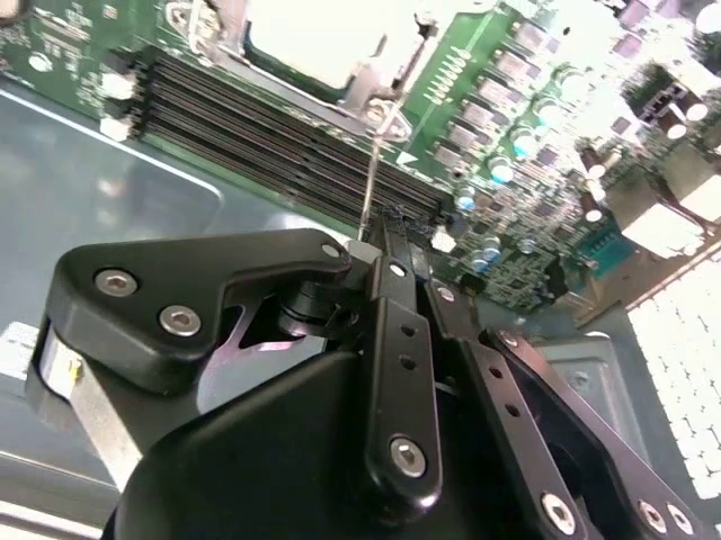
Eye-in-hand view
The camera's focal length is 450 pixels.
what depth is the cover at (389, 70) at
Maybe 166 millimetres.
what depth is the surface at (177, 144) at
Maybe 204 millimetres.
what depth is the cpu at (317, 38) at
Maybe 159 millimetres.
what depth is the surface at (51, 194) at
Maybe 174 millimetres.
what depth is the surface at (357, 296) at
Maybe 113 millimetres.
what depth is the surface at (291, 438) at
Maybe 65 millimetres.
